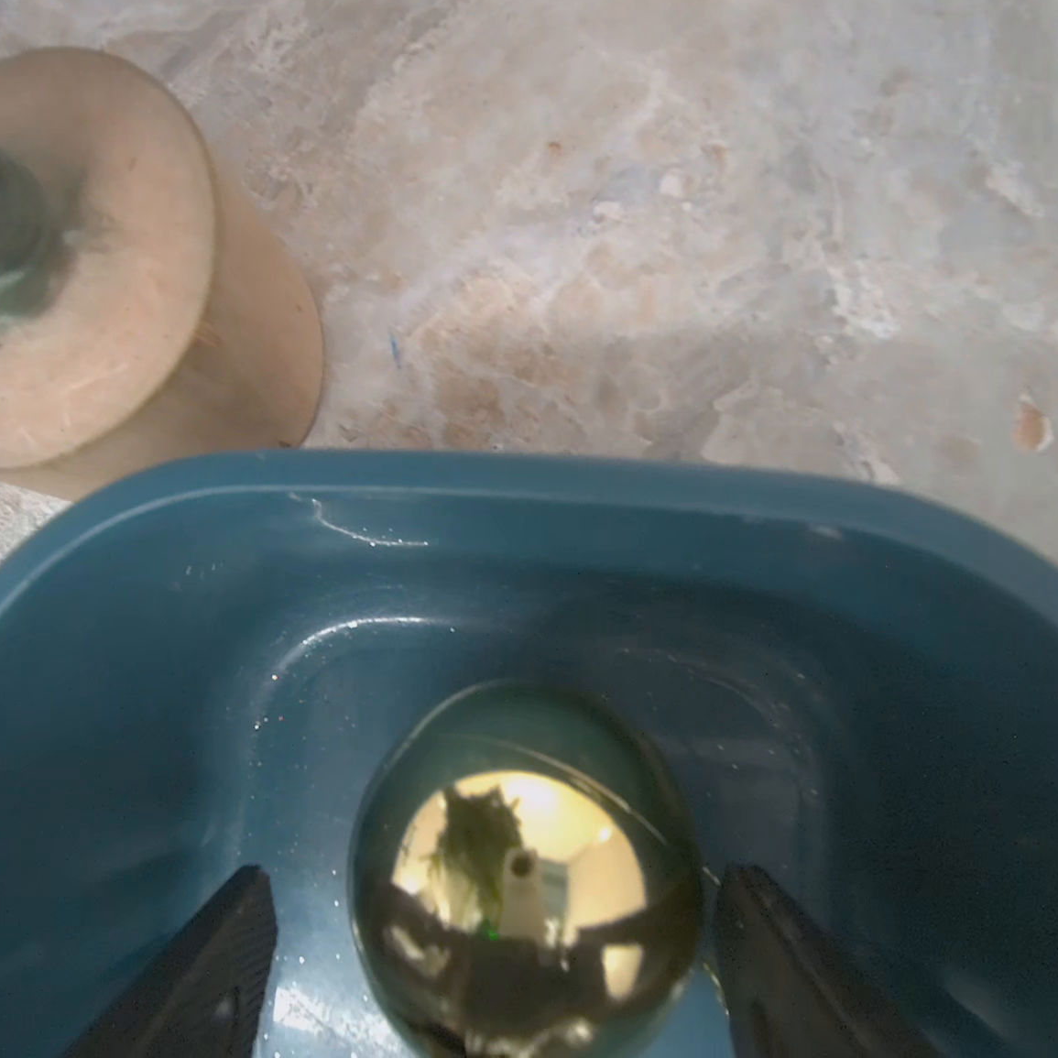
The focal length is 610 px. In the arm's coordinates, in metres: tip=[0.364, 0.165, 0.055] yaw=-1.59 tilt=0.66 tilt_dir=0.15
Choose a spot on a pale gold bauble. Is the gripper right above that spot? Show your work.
Pale gold bauble: at (528, 865)
Where the gripper would land: (496, 893)
Gap right in the image ~ 0.006 m
Gap up in the image ~ 0.006 m
Image right, in the arm's axes = (cos(yaw), sin(yaw)) = (cos(-1.59), sin(-1.59)) = (-0.019, -1.000)
Image up, in the arm's axes = (-sin(yaw), cos(yaw)) = (1.000, -0.019)
Move = gap right * image right + gap up * image up = 0.006 * (-0.019, -1.000) + 0.006 * (1.000, -0.019) = (0.006, -0.006) m
Target = tip + move = (0.364, 0.165) + (0.006, -0.006) = (0.370, 0.159) m
Length of the move = sqrt(0.006**2 + (-0.006)**2) = 0.008 m
Lined up (within 0.02 m)? 0.008 < 0.02, so yes
